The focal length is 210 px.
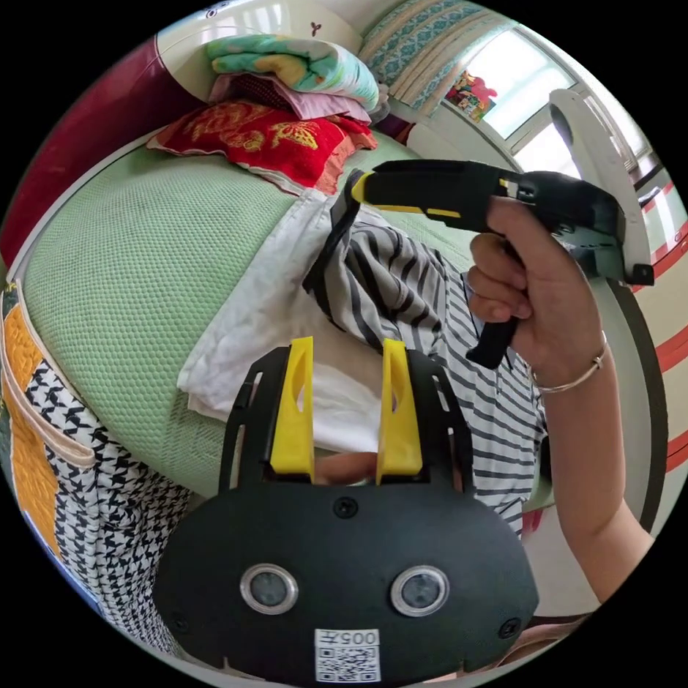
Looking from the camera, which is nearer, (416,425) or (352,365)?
(416,425)

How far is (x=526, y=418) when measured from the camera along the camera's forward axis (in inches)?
15.32

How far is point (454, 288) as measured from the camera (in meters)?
0.384

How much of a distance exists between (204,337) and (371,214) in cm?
34.6

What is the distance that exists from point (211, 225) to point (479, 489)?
0.600m

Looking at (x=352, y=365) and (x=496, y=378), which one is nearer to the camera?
(x=352, y=365)

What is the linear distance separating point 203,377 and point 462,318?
0.411 m

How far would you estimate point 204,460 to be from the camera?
149 mm

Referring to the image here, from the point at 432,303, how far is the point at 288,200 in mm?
299

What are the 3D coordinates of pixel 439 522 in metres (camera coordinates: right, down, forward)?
(0.026, 0.049, 0.039)

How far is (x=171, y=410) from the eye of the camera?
0.470ft

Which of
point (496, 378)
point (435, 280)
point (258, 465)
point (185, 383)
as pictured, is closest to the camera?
point (258, 465)

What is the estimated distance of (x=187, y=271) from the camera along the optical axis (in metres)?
0.188

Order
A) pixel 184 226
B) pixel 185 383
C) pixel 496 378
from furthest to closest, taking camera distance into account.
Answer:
pixel 496 378, pixel 184 226, pixel 185 383

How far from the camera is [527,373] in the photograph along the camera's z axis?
0.462 meters

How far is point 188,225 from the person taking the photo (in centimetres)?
20.4

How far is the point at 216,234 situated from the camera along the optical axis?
21.8 cm

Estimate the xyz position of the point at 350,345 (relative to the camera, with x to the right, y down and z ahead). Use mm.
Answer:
(7, 1, 242)

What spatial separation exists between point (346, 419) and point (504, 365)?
1.402ft

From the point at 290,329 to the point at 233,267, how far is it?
4.27 inches

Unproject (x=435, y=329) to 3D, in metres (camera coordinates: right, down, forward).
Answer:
(0.135, -0.022, 0.286)

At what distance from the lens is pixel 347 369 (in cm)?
23.3

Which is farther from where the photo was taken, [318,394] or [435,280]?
[435,280]
